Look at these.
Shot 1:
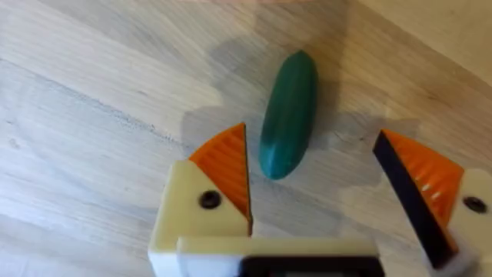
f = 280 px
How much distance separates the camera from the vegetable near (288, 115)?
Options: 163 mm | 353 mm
163 mm

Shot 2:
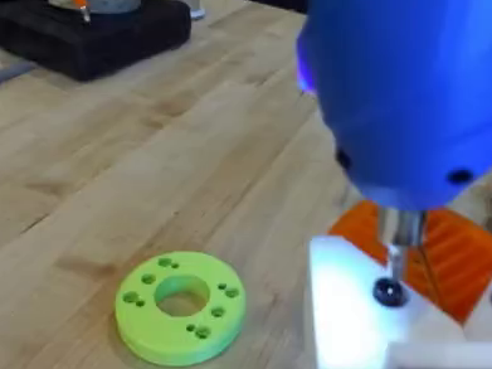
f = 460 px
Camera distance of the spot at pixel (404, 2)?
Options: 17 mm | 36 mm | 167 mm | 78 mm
78 mm

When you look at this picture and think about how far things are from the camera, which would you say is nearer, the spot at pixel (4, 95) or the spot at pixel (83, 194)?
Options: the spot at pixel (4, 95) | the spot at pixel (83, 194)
the spot at pixel (83, 194)

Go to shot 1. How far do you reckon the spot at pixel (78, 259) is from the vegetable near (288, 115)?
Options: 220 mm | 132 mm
220 mm

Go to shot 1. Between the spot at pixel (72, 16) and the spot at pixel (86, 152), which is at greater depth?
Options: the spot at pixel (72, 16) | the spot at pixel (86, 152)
the spot at pixel (86, 152)

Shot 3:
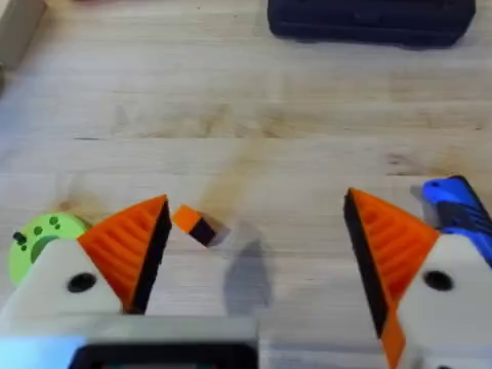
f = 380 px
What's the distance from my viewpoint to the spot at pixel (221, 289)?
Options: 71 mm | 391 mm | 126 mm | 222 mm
391 mm

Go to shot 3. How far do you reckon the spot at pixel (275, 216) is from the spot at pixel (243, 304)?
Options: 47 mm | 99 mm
99 mm

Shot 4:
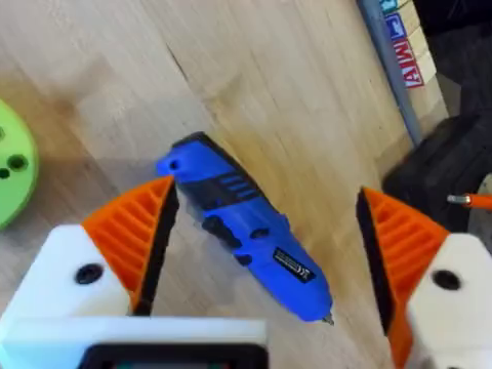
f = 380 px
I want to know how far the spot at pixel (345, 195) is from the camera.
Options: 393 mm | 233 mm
393 mm

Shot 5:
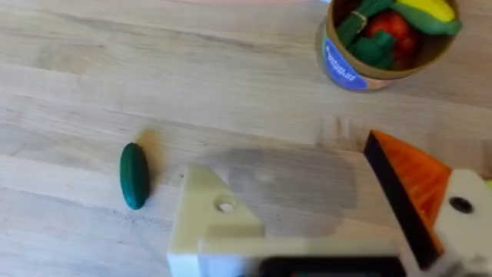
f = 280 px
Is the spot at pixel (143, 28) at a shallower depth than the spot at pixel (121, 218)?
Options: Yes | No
No

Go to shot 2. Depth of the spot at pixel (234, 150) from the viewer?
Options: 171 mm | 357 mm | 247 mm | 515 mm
515 mm

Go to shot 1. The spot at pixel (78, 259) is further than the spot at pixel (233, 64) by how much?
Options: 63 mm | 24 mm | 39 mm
63 mm

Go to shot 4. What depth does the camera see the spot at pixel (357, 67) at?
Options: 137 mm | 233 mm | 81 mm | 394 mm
394 mm

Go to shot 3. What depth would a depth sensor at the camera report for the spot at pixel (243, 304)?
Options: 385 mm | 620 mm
385 mm

